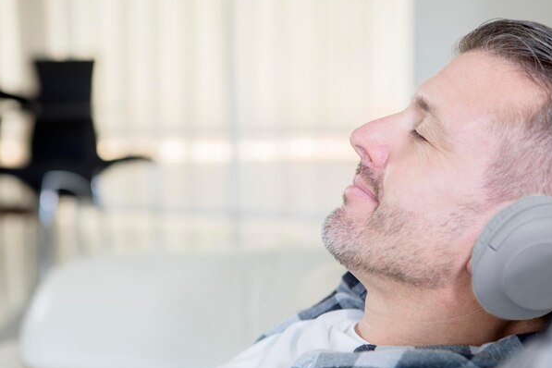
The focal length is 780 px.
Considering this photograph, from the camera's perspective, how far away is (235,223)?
5.40 metres

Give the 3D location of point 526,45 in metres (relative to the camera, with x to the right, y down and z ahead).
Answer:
(0.29, -0.16, 0.90)

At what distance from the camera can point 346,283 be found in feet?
3.62

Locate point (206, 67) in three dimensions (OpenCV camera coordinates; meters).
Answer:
(-0.50, -0.84, 5.62)

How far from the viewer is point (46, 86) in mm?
4718

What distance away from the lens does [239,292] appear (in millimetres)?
1381

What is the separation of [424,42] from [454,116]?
137 cm

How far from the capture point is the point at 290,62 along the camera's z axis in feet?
17.7

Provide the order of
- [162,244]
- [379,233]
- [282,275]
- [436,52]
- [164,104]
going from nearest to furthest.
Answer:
[379,233], [282,275], [436,52], [162,244], [164,104]

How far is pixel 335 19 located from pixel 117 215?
219cm

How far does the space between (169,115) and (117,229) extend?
0.99m

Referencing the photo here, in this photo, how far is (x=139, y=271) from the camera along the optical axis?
1428mm

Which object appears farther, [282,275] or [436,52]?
[436,52]

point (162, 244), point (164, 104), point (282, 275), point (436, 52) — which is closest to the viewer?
point (282, 275)

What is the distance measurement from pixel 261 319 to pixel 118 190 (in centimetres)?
483

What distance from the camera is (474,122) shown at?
2.90 ft

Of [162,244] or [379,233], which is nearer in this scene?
[379,233]

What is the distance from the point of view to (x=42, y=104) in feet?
15.4

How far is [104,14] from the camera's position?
5869 mm

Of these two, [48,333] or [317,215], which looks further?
[317,215]

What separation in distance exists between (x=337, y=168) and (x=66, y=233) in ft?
6.27

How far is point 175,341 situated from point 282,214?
4.16 metres

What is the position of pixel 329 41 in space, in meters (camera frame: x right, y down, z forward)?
(0.36, -0.97, 5.27)
